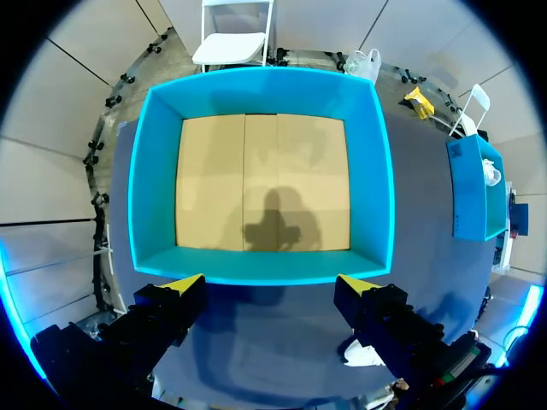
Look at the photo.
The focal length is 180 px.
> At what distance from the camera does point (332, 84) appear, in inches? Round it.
Roughly 9 in from the viewpoint.
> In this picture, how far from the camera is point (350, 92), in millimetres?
Looks like 237 mm.
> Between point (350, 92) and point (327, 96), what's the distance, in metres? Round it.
Roughly 0.04 m in a straight line.
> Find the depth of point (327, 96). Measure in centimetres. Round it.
About 26 cm.
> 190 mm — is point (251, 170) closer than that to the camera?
nope
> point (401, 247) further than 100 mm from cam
yep
